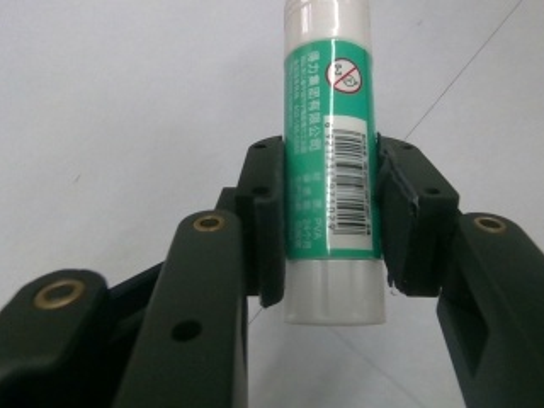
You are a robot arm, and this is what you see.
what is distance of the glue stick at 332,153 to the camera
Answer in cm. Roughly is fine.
9 cm from the camera.
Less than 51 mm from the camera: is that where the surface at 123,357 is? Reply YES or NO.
NO
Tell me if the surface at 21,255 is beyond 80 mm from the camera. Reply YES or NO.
YES
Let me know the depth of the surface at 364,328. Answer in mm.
Roughly 144 mm from the viewpoint.
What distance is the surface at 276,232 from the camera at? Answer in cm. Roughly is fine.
It's 8 cm away.
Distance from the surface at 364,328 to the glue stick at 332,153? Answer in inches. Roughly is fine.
Straight line: 3 in.
